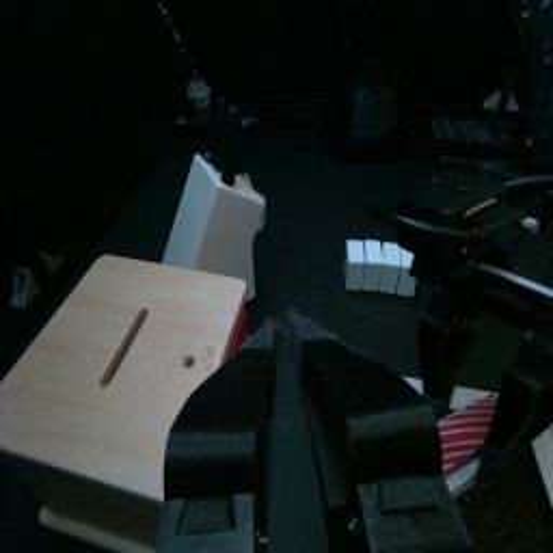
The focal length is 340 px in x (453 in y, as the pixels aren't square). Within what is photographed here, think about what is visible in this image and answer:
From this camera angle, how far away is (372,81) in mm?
669
